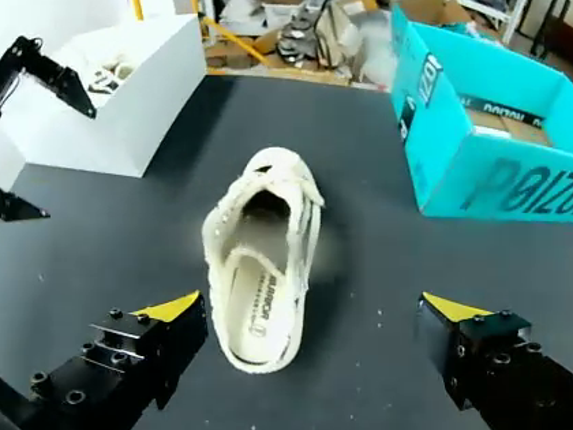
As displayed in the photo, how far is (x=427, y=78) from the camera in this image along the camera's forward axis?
0.314 meters

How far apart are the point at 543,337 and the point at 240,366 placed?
38.6cm

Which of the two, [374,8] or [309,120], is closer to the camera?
[309,120]

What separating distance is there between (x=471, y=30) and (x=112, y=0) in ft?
6.943

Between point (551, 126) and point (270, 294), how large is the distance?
67.5 cm

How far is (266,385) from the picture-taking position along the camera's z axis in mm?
260

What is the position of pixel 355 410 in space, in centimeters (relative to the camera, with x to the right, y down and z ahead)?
(6.5, 20.2, 24.1)

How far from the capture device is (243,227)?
0.290m

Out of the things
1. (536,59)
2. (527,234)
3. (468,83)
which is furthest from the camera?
(536,59)

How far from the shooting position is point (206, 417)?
0.241 metres

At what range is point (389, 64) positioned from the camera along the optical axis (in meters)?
1.472

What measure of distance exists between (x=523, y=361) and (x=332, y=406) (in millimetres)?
250

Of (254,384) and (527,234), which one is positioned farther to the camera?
(527,234)

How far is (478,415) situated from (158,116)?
24.11 inches

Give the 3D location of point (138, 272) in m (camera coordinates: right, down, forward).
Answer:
(-0.189, 0.074, 0.328)

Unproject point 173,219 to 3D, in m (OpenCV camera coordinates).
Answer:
(-0.151, 0.007, 0.367)

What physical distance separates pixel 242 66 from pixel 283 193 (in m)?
1.964

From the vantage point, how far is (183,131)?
17.90 inches

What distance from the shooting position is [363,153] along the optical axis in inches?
16.34

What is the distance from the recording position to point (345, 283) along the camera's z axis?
0.315m

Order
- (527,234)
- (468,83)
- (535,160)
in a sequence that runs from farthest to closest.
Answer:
(468,83) → (527,234) → (535,160)

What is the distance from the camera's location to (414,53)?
0.355 metres

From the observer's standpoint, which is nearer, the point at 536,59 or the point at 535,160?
the point at 535,160
